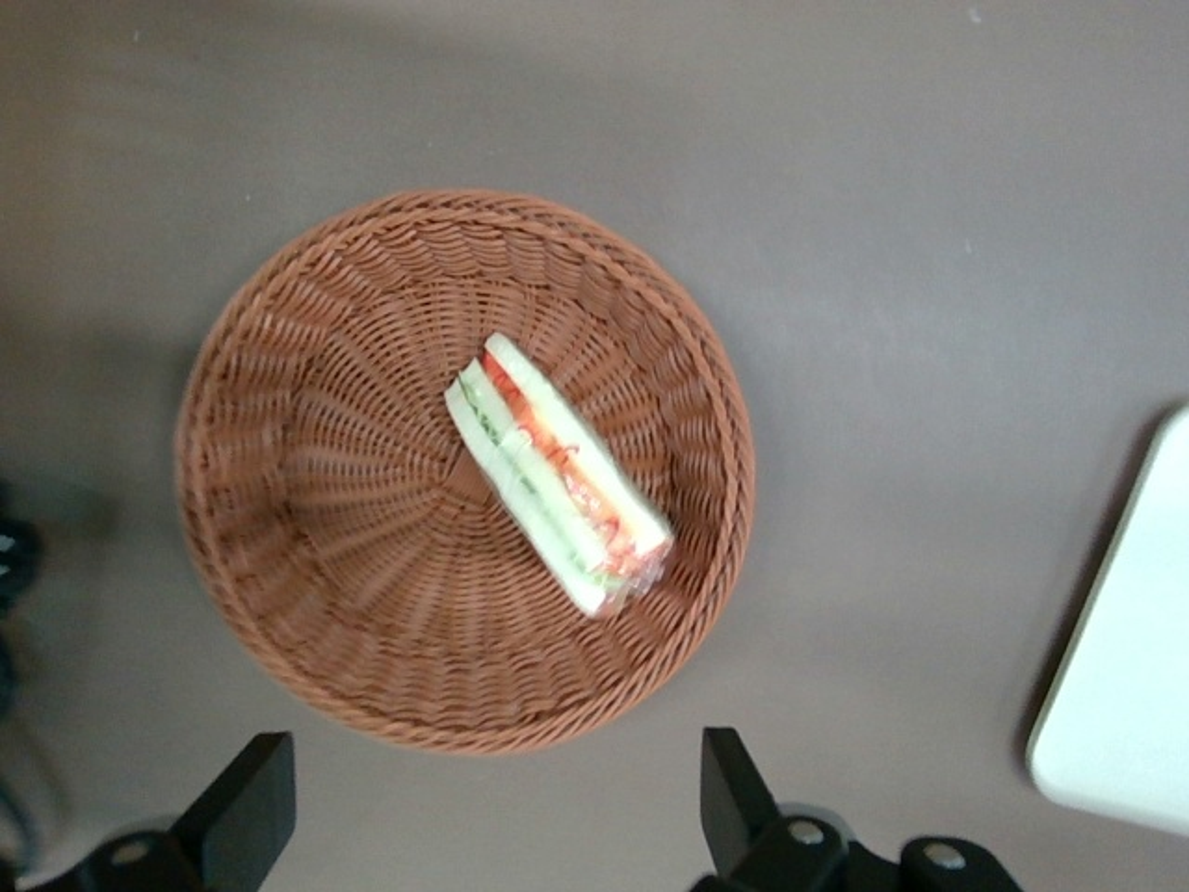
Query: How wide does the basket measure?
Result: 0.288 meters.
Query: What is the distance between the camera and the basket?
Result: 0.408 meters.
